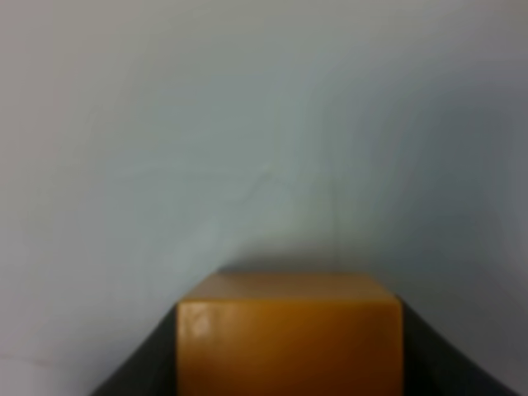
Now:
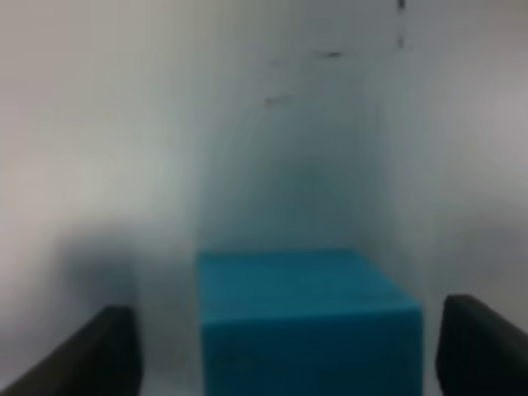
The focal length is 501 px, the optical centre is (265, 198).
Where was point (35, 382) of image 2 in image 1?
on the gripper
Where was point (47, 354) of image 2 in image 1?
on the gripper
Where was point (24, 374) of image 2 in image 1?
on the gripper
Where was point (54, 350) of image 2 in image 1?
on the gripper
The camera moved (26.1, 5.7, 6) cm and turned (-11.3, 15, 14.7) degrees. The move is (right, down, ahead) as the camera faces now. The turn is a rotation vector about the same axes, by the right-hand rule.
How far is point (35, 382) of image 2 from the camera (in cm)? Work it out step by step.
In image 1: it moves with the camera, so can't triangulate
Depth by eye ≈ 8.4 cm
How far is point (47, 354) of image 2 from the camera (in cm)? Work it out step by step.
In image 1: it moves with the camera, so can't triangulate
Depth by eye ≈ 9.3 cm
